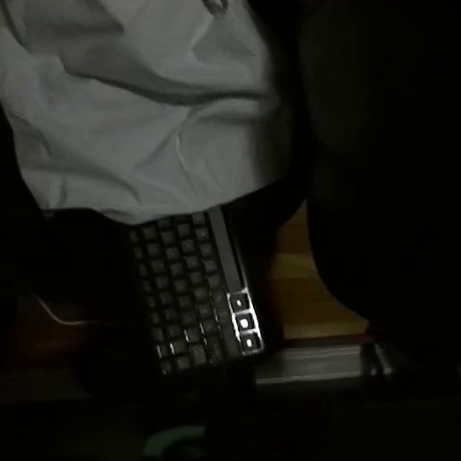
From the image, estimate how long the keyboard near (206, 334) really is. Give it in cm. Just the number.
17.6
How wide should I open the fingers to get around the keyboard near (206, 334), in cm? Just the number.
11.7
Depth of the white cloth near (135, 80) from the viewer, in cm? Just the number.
70.0
